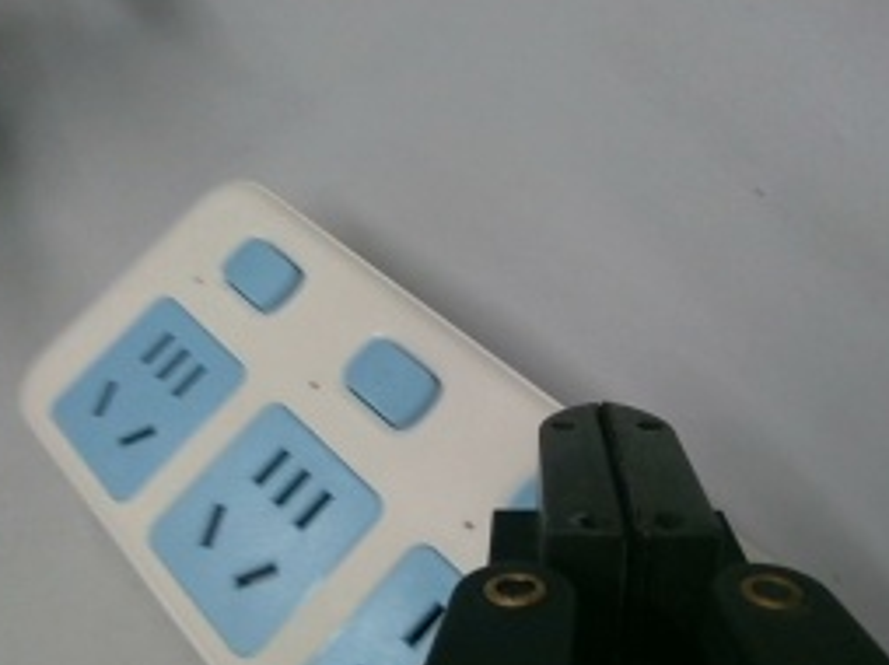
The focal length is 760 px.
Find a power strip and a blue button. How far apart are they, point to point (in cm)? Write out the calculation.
Power strip: at (288, 435), depth ≈ 13.8 cm
Blue button: at (393, 383), depth ≈ 13.6 cm
Gap in the image plane ≈ 2.2 cm
Depth gap = 13.8 − 13.6 = 0.2 cm
Straight-line distance = √(gap in the image plane² + depth gap²) = √(2.2² + 0.2²) = 2.2 cm
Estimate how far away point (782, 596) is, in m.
0.07
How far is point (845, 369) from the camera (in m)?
0.15
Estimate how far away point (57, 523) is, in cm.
18.2
